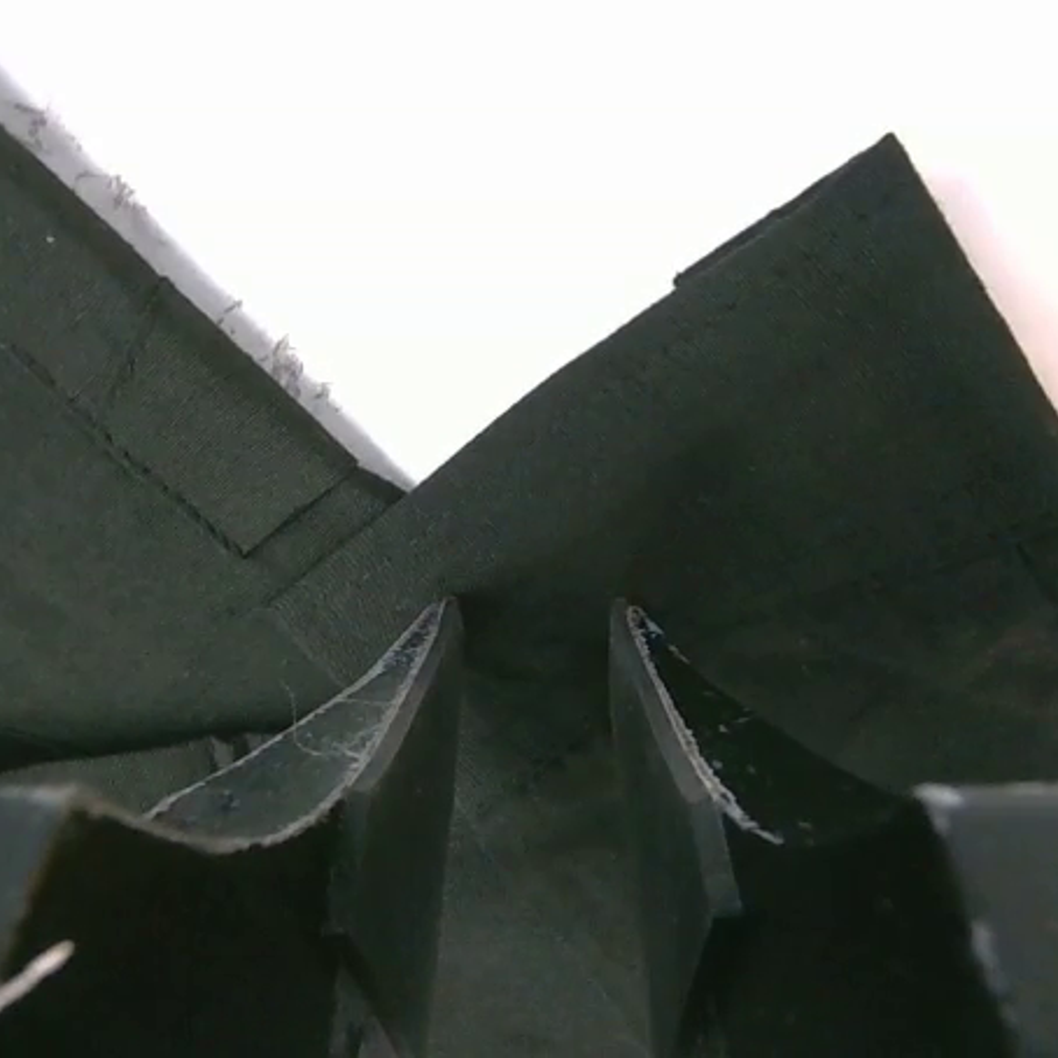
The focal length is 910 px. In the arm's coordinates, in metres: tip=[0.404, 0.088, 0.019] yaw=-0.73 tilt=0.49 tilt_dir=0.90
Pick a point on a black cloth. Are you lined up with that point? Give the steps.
Black cloth: at (96, 562)
Where the gripper would land: (533, 627)
Offset right in the picture ≈ -0.072 m
Offset up in the picture ≈ 0.011 m
Picture right, in the arm's axes = (cos(yaw), sin(yaw)) = (cos(-0.73), sin(-0.73)) = (0.745, -0.667)
Picture up, in the arm's axes = (-sin(yaw), cos(yaw)) = (0.667, 0.745)
Move = offset right × picture right + offset up × picture up = -0.072 × (0.745, -0.667) + 0.011 × (0.667, 0.745) = (-0.046, 0.056) m
New position = tip + move = (0.404, 0.088) + (-0.046, 0.056) = (0.358, 0.144) m
Distance to move = √((-0.046)² + 0.056²) = 0.072 m
Lined up (within 0.02 m)? 0.072 ≥ 0.02, so no
